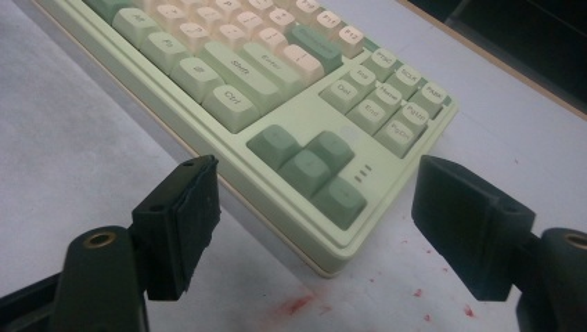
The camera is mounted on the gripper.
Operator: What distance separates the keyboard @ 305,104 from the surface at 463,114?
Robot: 172 mm.
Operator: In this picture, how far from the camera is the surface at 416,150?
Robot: 165 mm.
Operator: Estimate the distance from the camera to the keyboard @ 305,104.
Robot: 162 mm.
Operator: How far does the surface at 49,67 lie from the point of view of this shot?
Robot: 154 mm.
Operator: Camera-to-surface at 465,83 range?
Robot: 298 mm.
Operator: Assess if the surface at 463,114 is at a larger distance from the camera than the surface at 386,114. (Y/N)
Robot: Y.
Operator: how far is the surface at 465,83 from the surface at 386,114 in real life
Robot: 183 mm.
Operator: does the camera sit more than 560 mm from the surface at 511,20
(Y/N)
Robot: Y.
